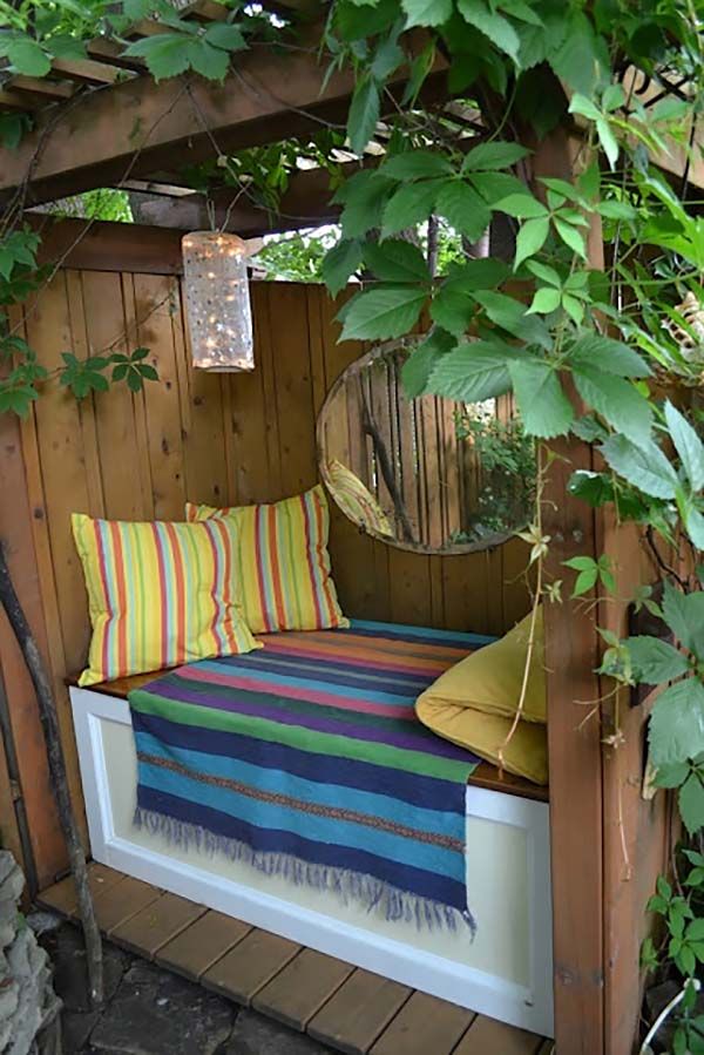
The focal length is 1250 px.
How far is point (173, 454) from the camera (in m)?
3.647
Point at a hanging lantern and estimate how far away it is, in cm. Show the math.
Location: (217, 302)
Edges: (209, 231), (227, 371)
Size in the image = sqrt((227 - 209)**2 + (371 - 231)**2) = 141 px
Physical size ~ 35.8 cm
Depth = focal length * physical size / size in the image = 1250 * 35.8 / 141 = 317.4 cm
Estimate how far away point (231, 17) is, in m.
2.285
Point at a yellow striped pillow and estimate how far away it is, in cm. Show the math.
Location: (158, 595)
Edges: (86, 579), (243, 616)
Size in the image = sqrt((243 - 86)**2 + (616 - 579)**2) = 161 px
Physical size ~ 43.5 cm
Depth = focal length * physical size / size in the image = 1250 * 43.5 / 161 = 337.7 cm
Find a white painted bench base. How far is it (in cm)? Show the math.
Location: (324, 917)
Edges: (85, 793), (549, 952)
Size in the image = sqrt((549 - 85)**2 + (952 - 793)**2) = 490 px
Physical size ~ 110.8 cm
Depth = focal length * physical size / size in the image = 1250 * 110.8 / 490 = 282.7 cm
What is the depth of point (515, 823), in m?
2.619
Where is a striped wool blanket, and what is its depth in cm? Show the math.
Location: (316, 766)
Edges: (129, 700), (464, 819)
Size in the image = sqrt((464 - 129)**2 + (819 - 700)**2) = 356 px
Physical size ~ 84.6 cm
Depth = focal length * physical size / size in the image = 1250 * 84.6 / 356 = 297.1 cm
